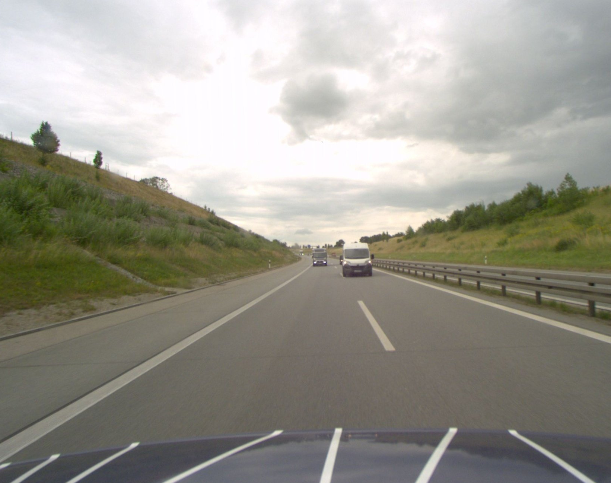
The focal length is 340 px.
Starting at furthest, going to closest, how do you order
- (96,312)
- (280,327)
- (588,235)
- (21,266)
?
(588,235)
(21,266)
(96,312)
(280,327)

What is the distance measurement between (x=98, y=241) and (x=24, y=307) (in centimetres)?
879

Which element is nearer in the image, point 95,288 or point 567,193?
point 95,288

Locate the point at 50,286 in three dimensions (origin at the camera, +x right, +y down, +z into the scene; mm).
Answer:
(-8360, 1532, 12145)

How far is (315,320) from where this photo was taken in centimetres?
876

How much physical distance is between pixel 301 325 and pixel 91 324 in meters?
5.94

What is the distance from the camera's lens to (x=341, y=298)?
12.7 metres

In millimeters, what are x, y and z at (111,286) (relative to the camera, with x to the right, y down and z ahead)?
(-7604, 1847, 14287)

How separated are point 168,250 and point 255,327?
19631 mm

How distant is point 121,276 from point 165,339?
387 inches

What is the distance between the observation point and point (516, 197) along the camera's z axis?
207 ft

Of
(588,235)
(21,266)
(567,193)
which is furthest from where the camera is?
(567,193)

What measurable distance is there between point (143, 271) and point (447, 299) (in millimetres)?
14737

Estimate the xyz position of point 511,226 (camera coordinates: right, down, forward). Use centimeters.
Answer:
(3535, -248, 5465)

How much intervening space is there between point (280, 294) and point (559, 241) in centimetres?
3230

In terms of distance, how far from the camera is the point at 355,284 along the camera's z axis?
18.4 meters

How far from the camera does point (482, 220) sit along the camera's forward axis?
6916 cm

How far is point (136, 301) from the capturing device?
13.3 metres

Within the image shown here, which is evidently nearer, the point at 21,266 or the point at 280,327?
the point at 280,327

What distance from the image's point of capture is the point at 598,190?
154 ft

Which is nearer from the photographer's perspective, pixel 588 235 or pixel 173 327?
pixel 173 327

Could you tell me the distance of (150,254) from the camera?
21774 millimetres

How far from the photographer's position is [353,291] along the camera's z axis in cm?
1481
